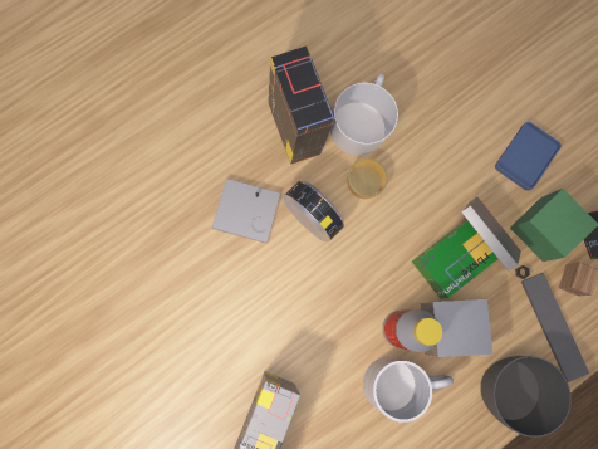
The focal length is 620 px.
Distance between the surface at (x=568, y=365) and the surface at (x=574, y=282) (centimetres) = 11
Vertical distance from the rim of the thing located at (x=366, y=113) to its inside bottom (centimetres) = 7
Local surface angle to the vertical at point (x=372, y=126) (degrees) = 90
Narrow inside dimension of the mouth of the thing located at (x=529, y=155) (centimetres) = 6
